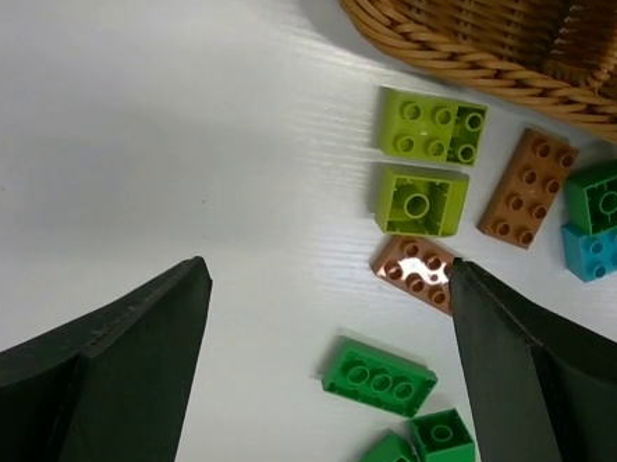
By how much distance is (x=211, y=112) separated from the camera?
263 mm

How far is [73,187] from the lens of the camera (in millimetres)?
269

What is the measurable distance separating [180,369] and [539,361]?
0.269ft

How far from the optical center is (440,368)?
0.339m

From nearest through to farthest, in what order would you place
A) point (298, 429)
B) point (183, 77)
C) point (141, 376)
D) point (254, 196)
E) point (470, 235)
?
point (141, 376)
point (183, 77)
point (254, 196)
point (470, 235)
point (298, 429)

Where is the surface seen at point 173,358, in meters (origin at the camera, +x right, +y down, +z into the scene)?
(-0.030, 0.028, 0.125)

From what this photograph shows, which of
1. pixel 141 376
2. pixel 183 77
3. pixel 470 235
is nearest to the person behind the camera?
pixel 141 376

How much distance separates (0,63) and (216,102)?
0.093 m

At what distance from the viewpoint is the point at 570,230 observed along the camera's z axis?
30.5cm

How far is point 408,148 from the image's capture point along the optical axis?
26.3 centimetres

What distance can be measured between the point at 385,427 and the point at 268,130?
20.5 cm

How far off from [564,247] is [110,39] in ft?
0.880

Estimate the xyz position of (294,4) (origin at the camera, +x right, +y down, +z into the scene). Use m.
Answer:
(-0.006, -0.105, 0.249)

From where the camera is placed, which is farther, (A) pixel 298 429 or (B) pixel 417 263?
(A) pixel 298 429

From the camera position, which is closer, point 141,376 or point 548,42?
point 141,376

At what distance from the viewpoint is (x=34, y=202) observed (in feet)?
0.882

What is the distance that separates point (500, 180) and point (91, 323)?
0.810ft

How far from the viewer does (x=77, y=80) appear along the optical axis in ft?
0.821

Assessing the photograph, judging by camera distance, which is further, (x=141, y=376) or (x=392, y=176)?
(x=392, y=176)

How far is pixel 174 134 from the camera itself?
265mm

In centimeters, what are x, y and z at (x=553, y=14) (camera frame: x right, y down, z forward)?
(12.3, -10.8, 25.8)

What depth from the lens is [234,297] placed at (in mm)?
302

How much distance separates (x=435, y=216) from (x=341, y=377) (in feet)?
0.365
